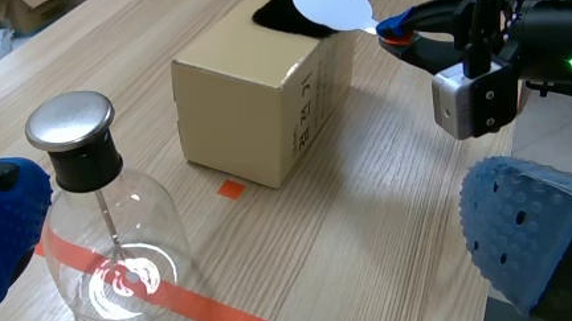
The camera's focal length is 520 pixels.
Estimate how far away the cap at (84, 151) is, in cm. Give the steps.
True size ~ 5.9 cm
Opposite edges: (57, 96), (102, 187)
Apparent size = sqrt((102 - 57)**2 + (187 - 96)**2) = 102 px
Depth = focal length * true size / apparent size = 520 * 5.9 / 102 = 30.1 cm
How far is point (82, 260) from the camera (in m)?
0.32
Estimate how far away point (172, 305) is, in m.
0.37
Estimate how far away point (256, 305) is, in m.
0.36
